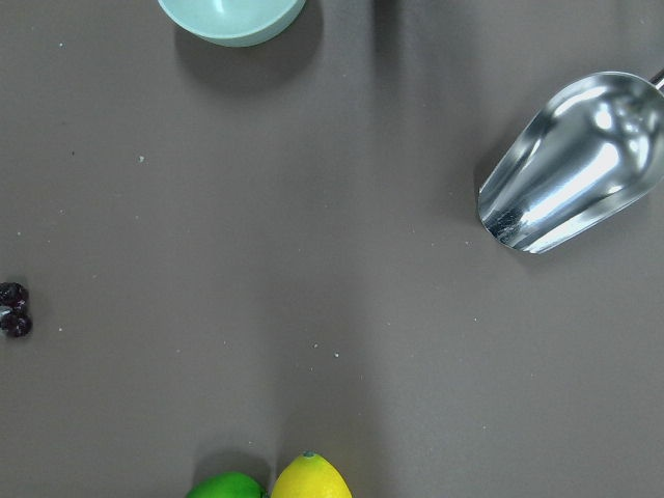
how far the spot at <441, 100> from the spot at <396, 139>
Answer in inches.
The actual distance between the spot at <441, 100> and the spot at <396, 139> is close to 1.9 in.
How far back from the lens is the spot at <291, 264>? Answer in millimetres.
The range from the camera to the spot at <291, 264> is 415 mm.
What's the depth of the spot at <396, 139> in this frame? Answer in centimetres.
Looking through the camera, the spot at <396, 139> is about 40.8 cm away.
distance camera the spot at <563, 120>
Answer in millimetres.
Measured from the camera, the spot at <563, 120> is 366 mm away.
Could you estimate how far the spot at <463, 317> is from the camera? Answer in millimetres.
In camera coordinates, the spot at <463, 317> has a depth of 396 mm.
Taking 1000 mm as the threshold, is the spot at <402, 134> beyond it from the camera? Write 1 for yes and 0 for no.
0
